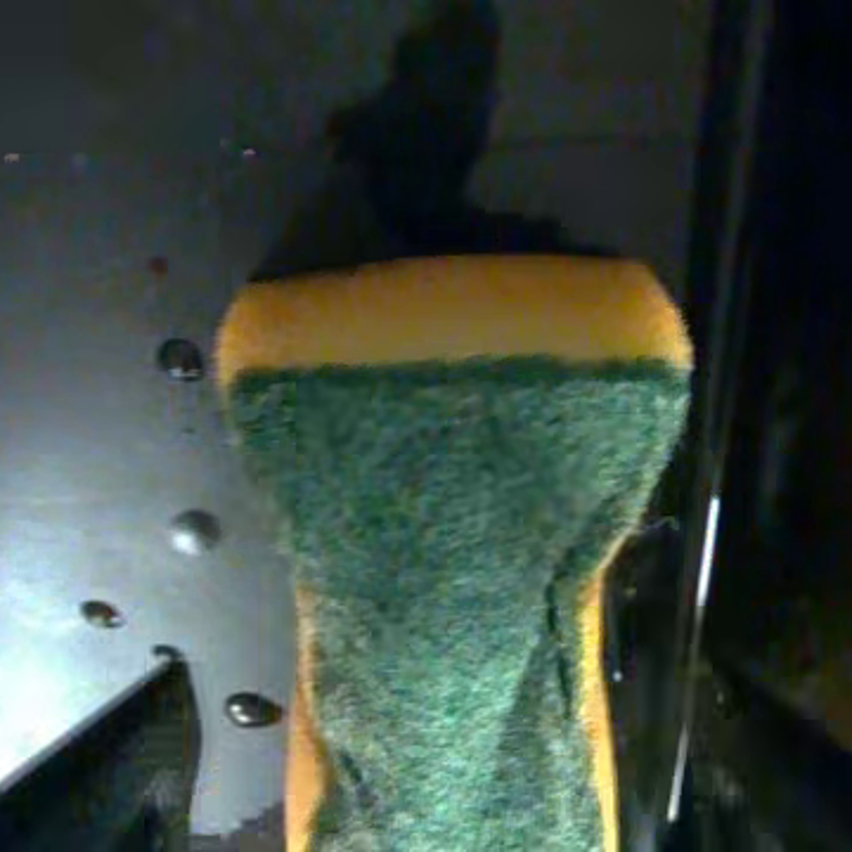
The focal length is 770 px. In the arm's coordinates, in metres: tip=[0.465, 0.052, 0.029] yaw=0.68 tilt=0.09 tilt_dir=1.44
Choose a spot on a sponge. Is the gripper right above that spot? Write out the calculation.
Sponge: at (448, 545)
Where the gripper would land: (440, 683)
Gap right in the image ≈ 0.000 m
Gap up in the image ≈ 0.021 m
Image right, in the arm's axes = (cos(yaw), sin(yaw)) = (cos(0.68), sin(0.68)) = (0.778, 0.629)
Image up, in the arm's axes = (-sin(yaw), cos(yaw)) = (-0.629, 0.778)
Move = gap right × image right + gap up × image up = 0.000 × (0.778, 0.629) + 0.021 × (-0.629, 0.778) = (-0.013, 0.016) m
Target = tip + move = (0.465, 0.052) + (-0.013, 0.016) = (0.452, 0.068) m
Distance to move = √((-0.013)² + 0.016²) = 0.021 m
Lined up (within 0.02 m)? 0.021 ≥ 0.02, so no
